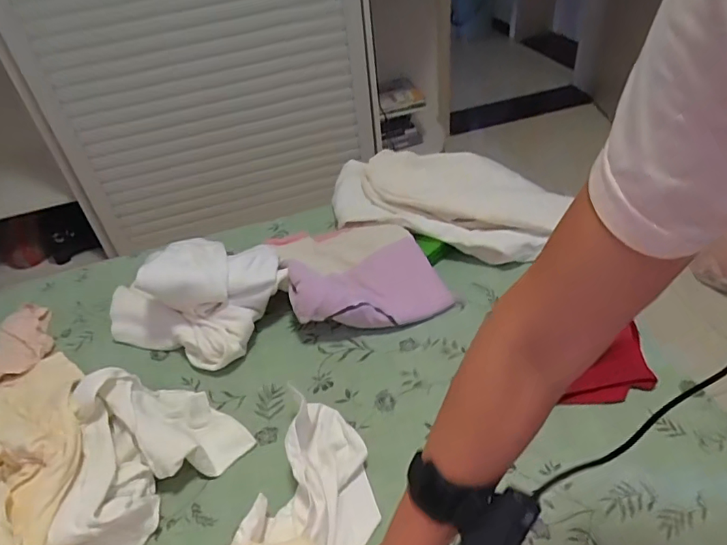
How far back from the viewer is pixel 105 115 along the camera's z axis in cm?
149.7

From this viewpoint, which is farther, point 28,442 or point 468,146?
point 468,146

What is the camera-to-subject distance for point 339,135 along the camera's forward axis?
191.7cm

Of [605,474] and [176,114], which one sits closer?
[605,474]

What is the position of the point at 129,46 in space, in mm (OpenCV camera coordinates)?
(-655, -633, 1414)

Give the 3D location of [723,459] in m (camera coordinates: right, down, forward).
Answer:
(0.463, 0.240, 0.657)

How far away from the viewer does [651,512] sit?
2.019ft

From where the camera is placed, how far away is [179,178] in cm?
170.8

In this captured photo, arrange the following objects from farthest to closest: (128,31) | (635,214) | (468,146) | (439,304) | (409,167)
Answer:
1. (468,146)
2. (128,31)
3. (409,167)
4. (439,304)
5. (635,214)

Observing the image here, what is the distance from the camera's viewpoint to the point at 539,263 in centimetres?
36.1

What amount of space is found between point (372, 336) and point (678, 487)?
0.47 m

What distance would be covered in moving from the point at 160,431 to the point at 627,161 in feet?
2.15

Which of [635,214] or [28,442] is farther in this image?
[28,442]

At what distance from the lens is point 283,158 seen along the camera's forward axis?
5.845 ft

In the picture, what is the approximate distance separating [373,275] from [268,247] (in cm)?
20.2

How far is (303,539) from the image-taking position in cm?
57.5

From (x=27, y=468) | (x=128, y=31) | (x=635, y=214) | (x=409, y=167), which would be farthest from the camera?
(x=128, y=31)

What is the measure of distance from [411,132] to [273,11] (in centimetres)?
95.3

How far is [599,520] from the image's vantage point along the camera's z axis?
613mm

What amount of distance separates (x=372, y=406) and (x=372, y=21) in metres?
1.45

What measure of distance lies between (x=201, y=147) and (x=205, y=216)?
0.797ft

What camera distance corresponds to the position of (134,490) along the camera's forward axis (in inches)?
25.48

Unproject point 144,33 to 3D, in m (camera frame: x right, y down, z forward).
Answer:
(-0.612, -0.667, 1.413)
